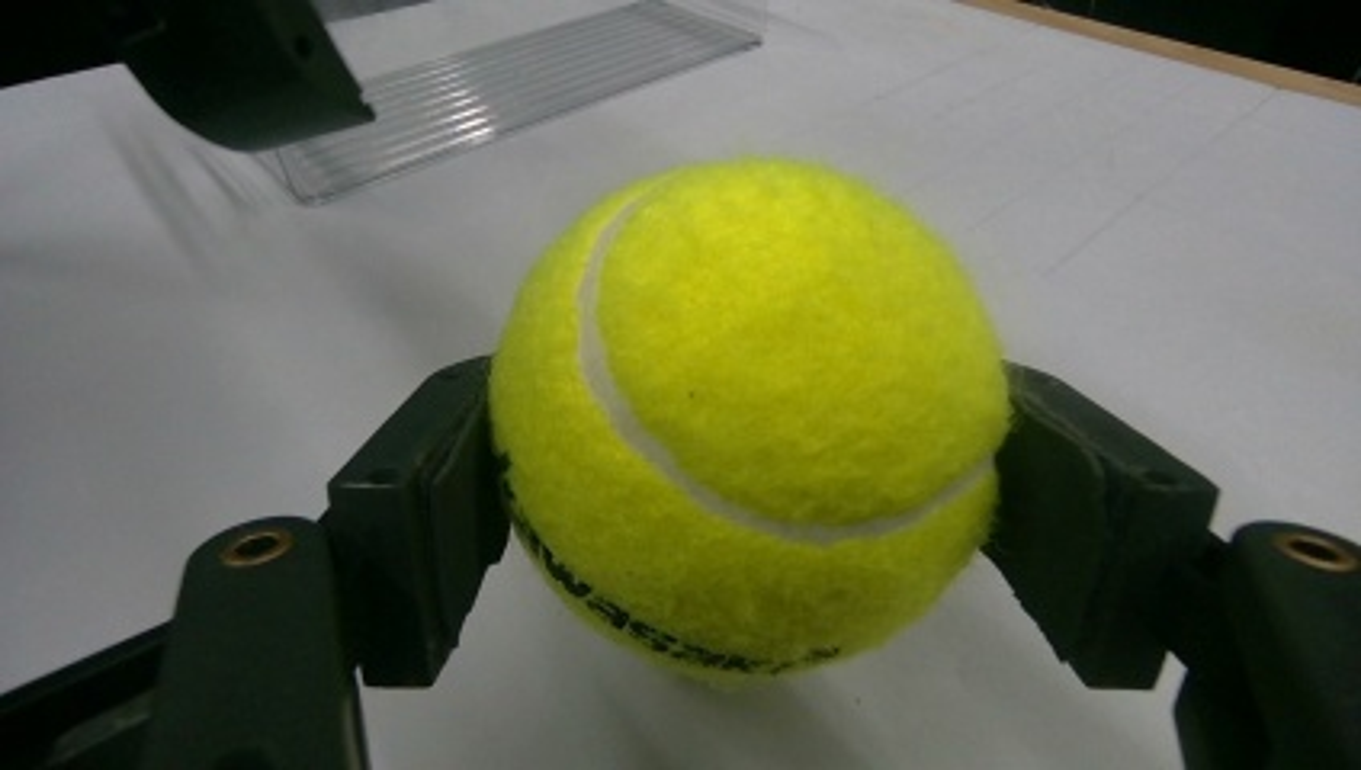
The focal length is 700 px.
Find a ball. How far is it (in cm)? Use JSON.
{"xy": [755, 370], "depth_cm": 5.6}
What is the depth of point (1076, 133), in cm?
29.2
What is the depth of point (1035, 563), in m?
0.073
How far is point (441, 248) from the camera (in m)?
0.230
